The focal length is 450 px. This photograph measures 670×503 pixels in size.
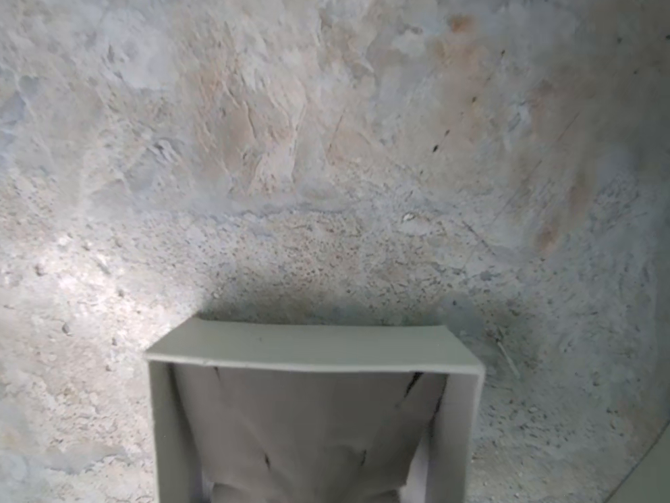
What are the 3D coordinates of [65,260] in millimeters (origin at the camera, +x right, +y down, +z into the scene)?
(-76, 3, 123)

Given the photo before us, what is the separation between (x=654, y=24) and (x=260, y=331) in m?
0.121

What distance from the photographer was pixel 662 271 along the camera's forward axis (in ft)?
0.420

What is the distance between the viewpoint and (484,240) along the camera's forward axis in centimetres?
12.6

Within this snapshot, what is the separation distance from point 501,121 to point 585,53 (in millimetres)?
24

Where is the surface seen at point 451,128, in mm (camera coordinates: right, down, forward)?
(29, -29, 123)

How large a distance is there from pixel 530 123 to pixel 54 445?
0.521 feet

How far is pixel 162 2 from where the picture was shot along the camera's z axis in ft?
0.390

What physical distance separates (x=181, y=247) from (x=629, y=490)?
0.142 meters

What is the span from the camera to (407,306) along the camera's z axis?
0.415 ft

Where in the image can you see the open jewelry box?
(312, 350)

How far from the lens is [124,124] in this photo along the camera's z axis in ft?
0.397

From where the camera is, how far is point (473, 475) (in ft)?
0.430

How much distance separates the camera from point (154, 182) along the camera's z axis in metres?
0.122

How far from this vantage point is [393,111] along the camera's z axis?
123mm

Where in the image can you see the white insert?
[297,438]
